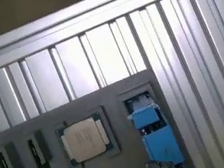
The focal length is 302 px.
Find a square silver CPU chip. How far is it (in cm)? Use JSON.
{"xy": [86, 138], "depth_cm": 33.7}
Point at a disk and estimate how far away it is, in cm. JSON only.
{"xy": [151, 130], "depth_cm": 20.2}
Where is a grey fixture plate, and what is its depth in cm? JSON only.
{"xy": [114, 95], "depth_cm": 35.3}
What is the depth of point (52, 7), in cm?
121.2
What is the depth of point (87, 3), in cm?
36.2
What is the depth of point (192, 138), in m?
0.35
